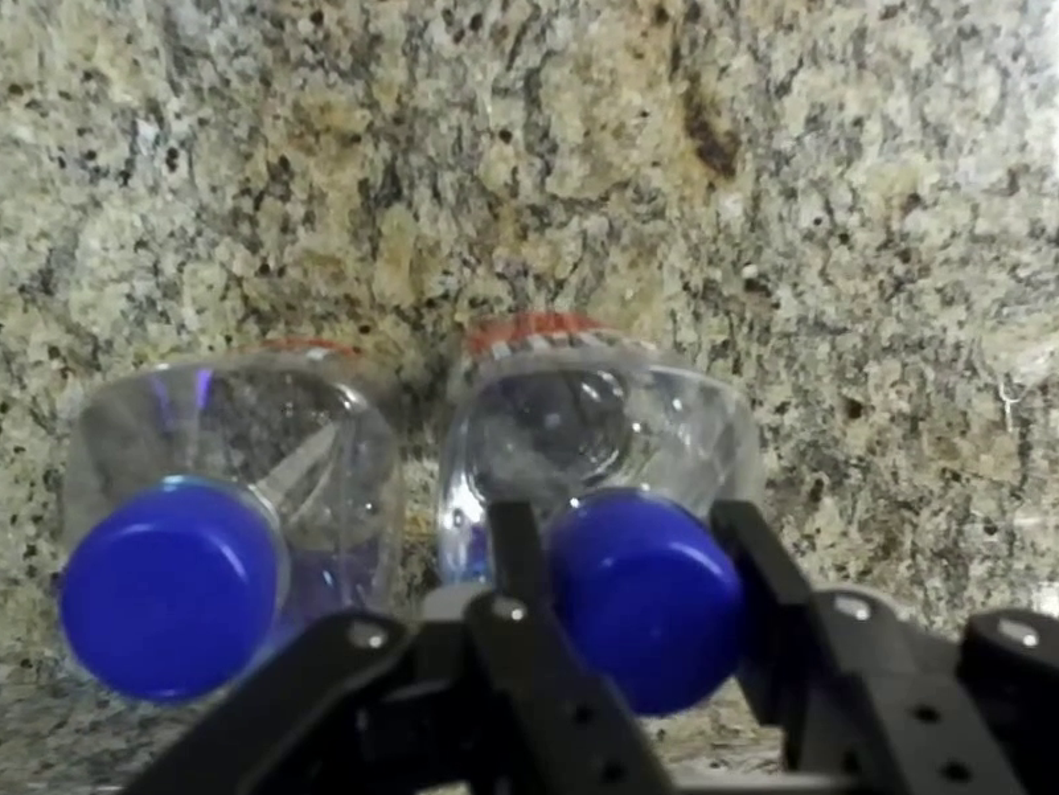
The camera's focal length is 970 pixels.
**Question:** From the camera's view, which side of the bottle at column 604, row 434 should you push, right or left, to slide it toward the blue cap at column 169, row 584?
**Answer:** right

**Question:** In the camera image, which way does the gripper travel when it goes straight from the blue cap at column 169, row 584 over to the bottle at column 604, row 434: right or left?
**Answer:** right

